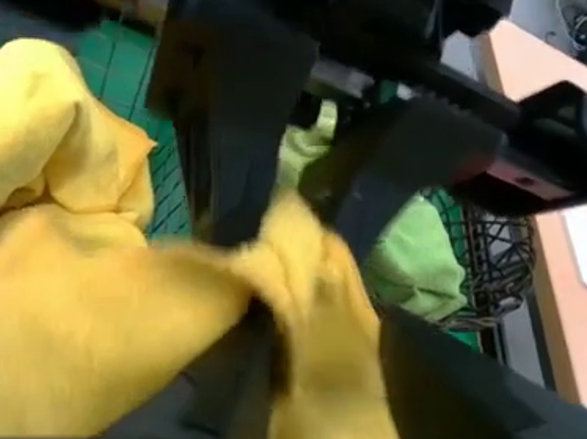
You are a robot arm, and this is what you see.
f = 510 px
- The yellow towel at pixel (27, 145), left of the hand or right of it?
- left
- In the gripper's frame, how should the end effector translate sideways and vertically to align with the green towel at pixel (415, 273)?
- 0.100 m right; 0.096 m down
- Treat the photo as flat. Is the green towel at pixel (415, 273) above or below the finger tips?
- above
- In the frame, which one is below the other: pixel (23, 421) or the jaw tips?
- pixel (23, 421)
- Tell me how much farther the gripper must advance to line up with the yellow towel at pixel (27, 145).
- approx. 0.186 m
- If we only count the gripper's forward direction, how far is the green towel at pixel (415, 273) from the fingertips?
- approx. 0.264 m
